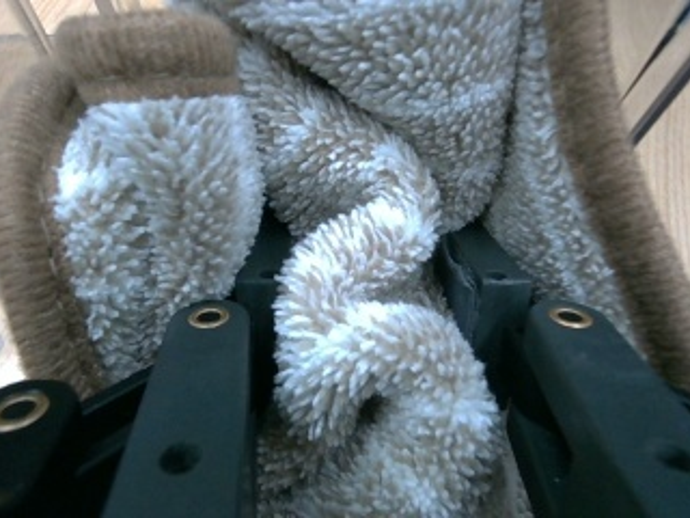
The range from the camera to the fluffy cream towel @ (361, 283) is 3.1 inches.
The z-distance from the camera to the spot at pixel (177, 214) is 3.0 inches.
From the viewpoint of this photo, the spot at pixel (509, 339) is 3.1 inches away.
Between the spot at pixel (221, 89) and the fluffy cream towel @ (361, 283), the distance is 1.5 inches.
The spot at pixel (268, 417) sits 3.0 inches from the camera.
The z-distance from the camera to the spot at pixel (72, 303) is 3.0 inches.
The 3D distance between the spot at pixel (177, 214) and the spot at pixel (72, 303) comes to 0.9 inches.
